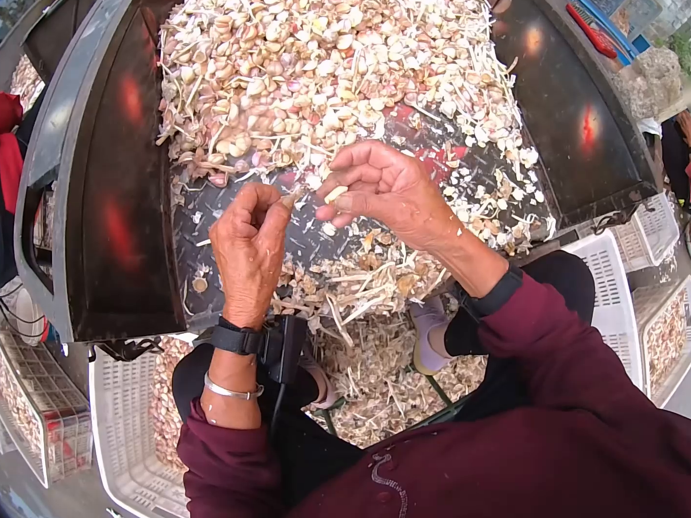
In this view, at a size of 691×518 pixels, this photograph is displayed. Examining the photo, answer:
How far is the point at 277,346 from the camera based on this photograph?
0.275 m

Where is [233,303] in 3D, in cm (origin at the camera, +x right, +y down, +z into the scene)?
(-10.3, 4.1, 26.2)

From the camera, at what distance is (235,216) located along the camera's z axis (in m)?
0.251

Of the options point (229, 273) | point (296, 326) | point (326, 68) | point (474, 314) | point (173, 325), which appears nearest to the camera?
point (229, 273)

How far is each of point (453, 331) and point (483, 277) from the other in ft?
1.097

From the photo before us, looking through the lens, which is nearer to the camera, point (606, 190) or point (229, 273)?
point (229, 273)

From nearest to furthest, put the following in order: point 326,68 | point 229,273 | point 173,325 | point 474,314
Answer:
point 229,273 → point 474,314 → point 173,325 → point 326,68

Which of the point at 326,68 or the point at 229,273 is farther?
the point at 326,68

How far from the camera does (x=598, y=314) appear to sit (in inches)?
25.28

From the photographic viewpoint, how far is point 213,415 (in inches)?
9.61

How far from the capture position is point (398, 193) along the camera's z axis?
26.8 centimetres

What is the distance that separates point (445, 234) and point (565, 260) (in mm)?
242

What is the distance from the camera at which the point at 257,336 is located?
0.270 meters

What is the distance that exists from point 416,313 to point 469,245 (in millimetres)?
508

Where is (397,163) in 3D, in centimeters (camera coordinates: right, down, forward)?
(4.5, -8.5, 25.7)

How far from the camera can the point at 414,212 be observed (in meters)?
0.260

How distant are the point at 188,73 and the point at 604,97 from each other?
64.2 centimetres

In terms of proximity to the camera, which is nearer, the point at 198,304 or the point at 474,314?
the point at 474,314

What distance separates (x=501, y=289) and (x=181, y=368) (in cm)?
38.8

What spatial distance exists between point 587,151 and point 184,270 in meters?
0.653

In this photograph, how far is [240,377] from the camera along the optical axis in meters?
0.259

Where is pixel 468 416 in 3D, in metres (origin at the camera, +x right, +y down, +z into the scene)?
(0.169, 0.229, 0.362)

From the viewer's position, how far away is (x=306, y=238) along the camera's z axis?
0.431 m
